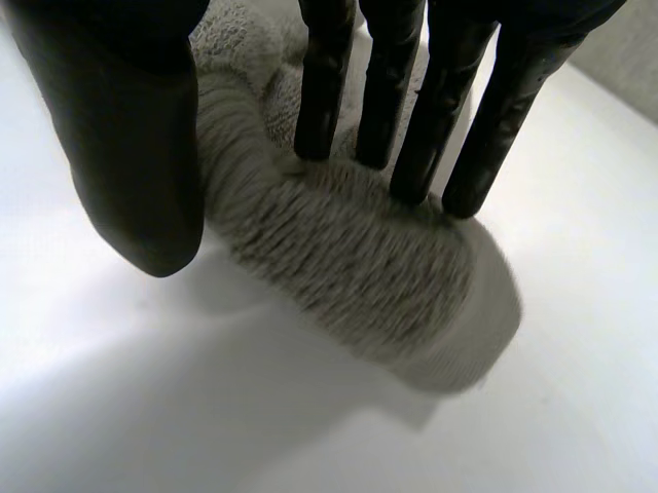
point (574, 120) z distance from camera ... 443 mm
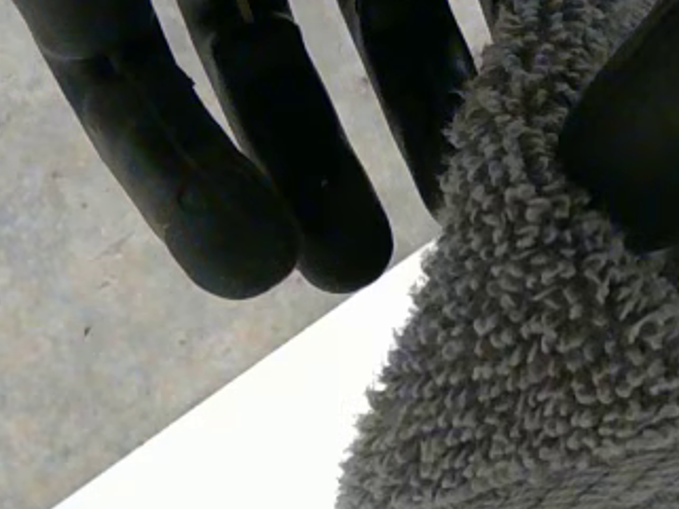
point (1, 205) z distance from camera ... 671 mm
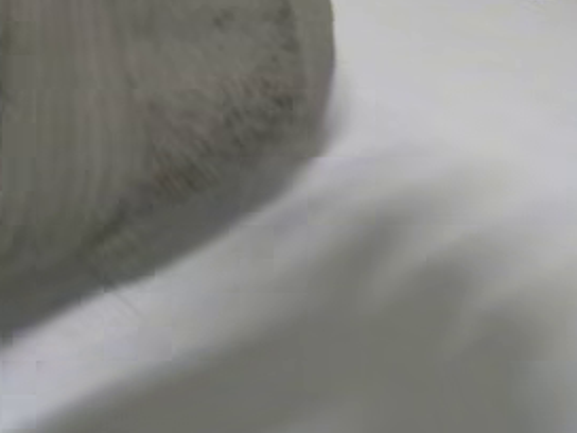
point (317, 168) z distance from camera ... 294 mm
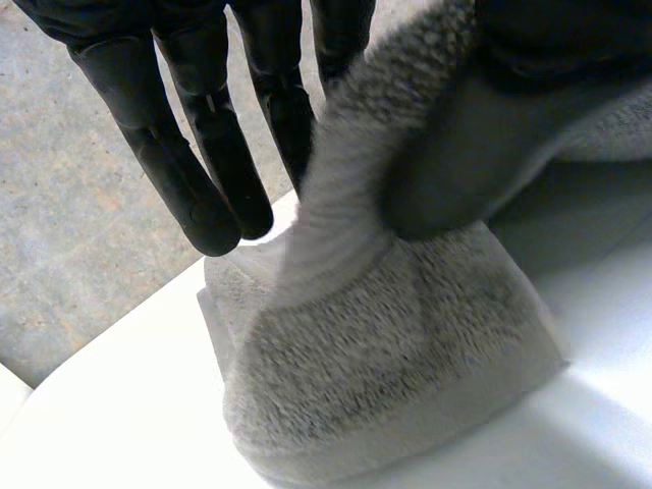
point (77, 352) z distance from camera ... 585 mm
